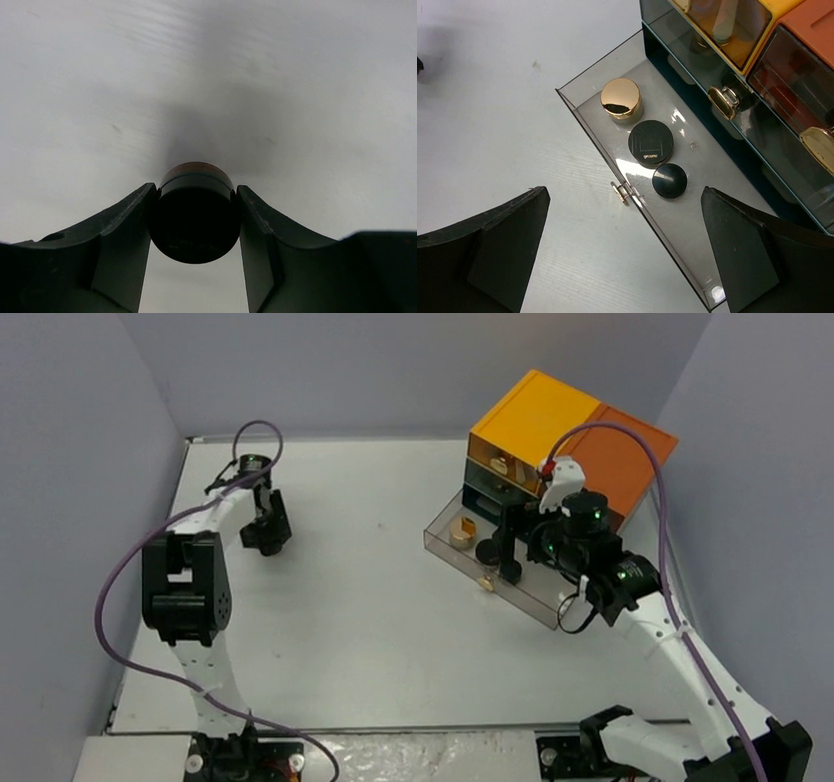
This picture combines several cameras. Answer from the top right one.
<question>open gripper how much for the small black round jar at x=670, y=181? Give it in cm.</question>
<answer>4.4</answer>
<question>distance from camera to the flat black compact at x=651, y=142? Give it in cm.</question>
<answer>35.0</answer>
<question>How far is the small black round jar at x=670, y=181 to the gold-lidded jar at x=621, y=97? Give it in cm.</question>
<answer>13.0</answer>
